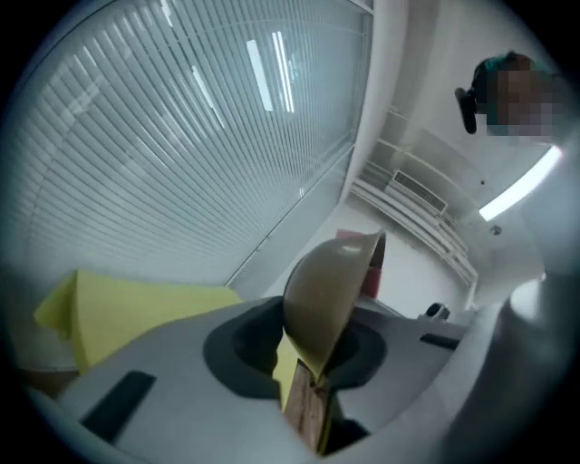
Tell me the distance from the camera to point (x=218, y=272). Tell me briefly.
Answer: Estimated at 67.1 cm.
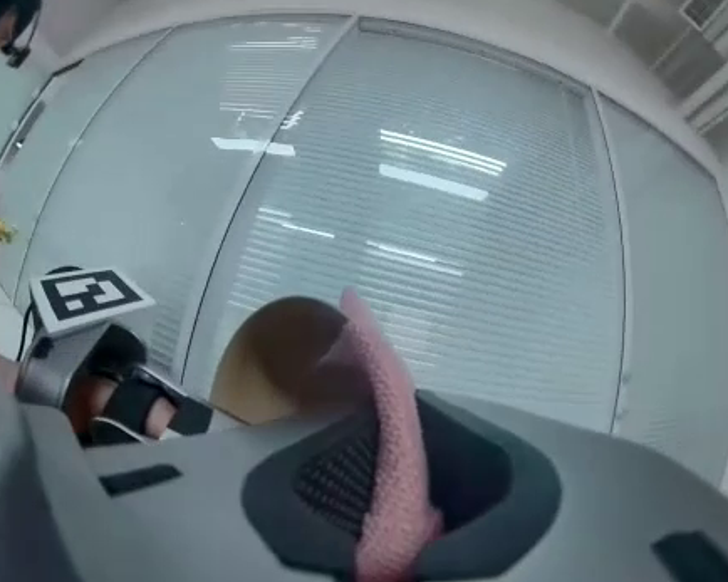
Tell me the distance from the camera to point (x=277, y=260). Tell me briefly.
Answer: Estimated at 55.0 cm.
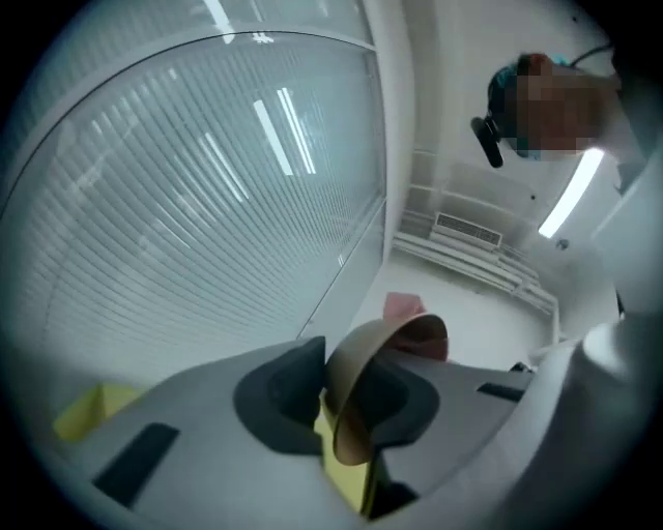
Tell me the distance from the camera to point (x=452, y=242). Tell me briefly.
Answer: Estimated at 165.0 cm.
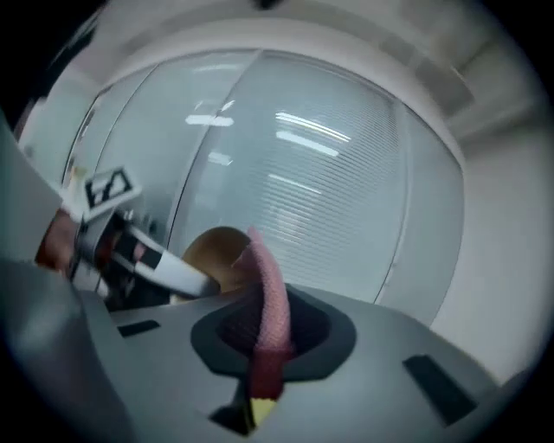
Tell me the distance from the camera to point (x=224, y=202). Tell me briefly.
Answer: Estimated at 50.6 cm.
